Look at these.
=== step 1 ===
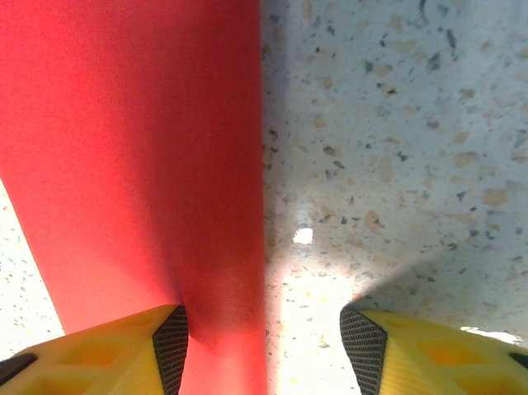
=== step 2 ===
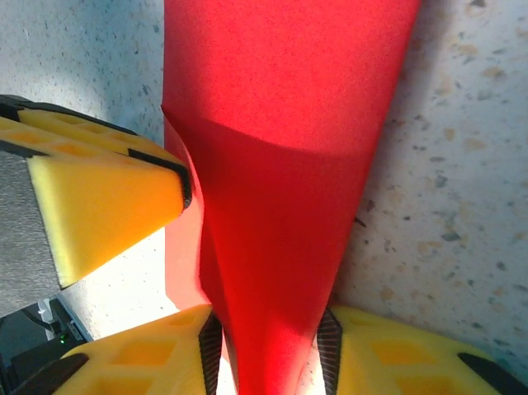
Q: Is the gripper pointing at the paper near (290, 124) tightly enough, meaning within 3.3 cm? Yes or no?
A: no
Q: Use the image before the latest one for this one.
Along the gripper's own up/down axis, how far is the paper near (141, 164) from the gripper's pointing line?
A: up: 4.4 cm
